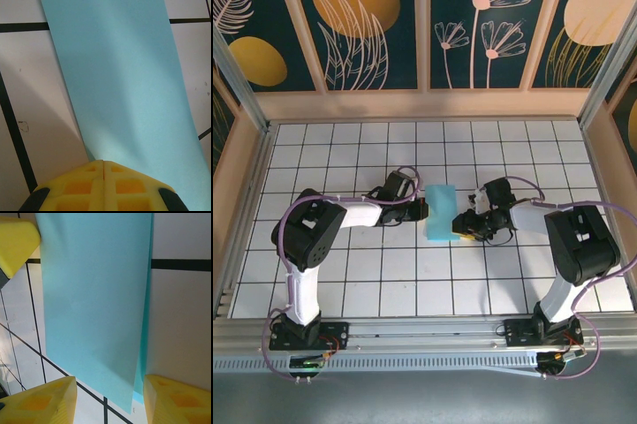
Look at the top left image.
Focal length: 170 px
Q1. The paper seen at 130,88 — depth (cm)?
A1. 11.3 centimetres

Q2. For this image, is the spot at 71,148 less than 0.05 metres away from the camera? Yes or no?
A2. no

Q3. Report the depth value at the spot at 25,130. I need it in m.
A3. 0.076 metres

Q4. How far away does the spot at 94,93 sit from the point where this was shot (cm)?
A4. 9.7 centimetres

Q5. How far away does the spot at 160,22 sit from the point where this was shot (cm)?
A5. 13.4 centimetres

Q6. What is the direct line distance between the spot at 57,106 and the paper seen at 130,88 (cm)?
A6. 4.9 centimetres

